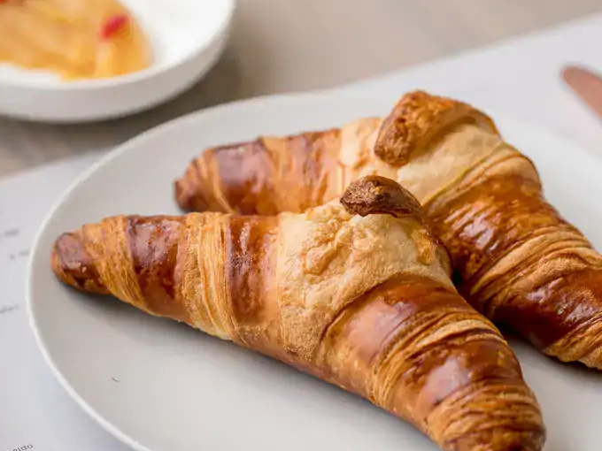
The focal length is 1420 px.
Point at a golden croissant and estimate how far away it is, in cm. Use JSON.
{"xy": [331, 311], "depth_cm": 44.4}
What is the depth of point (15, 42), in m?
0.617
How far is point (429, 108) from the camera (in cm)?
48.5
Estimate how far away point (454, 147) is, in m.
0.486
